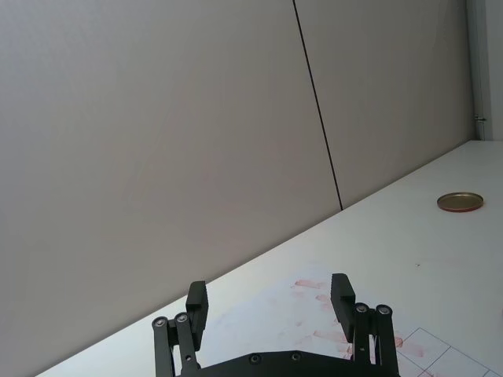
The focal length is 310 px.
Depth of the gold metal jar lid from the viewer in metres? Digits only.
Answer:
0.512
